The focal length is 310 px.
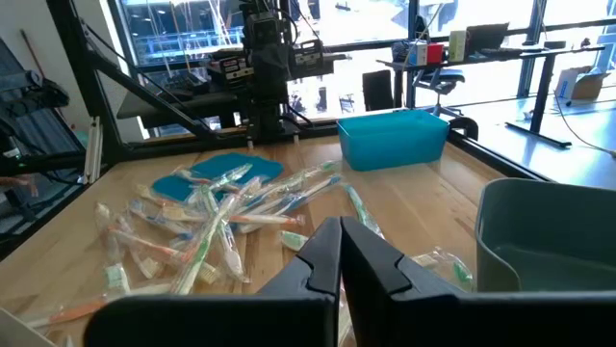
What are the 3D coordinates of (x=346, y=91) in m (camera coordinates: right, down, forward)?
(0.374, -0.984, 3.722)

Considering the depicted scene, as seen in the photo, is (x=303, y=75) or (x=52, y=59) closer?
(x=303, y=75)

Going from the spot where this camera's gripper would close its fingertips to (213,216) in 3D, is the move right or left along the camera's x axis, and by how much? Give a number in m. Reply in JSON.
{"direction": "left", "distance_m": 0.138}

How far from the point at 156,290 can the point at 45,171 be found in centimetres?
61.4

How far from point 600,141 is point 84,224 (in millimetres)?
3652

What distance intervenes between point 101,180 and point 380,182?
0.542 metres

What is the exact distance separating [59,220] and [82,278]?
191 mm

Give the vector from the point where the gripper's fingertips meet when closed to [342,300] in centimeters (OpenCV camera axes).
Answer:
(1.5, 10.0, 18.3)

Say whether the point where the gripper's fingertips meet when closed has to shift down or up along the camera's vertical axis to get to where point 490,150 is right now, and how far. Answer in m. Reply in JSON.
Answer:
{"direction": "up", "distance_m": 0.060}

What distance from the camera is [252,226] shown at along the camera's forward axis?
41.1 centimetres

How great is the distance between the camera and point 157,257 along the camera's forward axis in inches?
14.09

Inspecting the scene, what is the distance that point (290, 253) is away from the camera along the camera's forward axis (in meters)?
0.366

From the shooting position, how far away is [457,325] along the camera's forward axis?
1.41 inches

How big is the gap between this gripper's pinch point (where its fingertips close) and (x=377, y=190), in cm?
39.0

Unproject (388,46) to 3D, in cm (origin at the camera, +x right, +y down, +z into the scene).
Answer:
(86.2, -148.3, 363.6)

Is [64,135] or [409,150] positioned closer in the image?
[409,150]

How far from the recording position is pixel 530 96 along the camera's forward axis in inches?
164.24

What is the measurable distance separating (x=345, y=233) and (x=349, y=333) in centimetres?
20.9

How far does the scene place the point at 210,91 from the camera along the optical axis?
108.6 cm

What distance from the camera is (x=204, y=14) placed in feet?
11.035

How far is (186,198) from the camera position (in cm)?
50.7

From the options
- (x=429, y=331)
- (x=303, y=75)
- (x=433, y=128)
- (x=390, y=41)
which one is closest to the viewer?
(x=429, y=331)

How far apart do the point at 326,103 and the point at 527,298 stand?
3733mm

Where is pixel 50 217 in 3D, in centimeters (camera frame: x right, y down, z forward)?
(-42.3, 7.0, 49.3)

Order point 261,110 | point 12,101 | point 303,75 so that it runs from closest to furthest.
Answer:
point 303,75 → point 261,110 → point 12,101

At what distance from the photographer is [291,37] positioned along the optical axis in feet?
1.984

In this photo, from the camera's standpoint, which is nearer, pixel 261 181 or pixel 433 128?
pixel 261 181
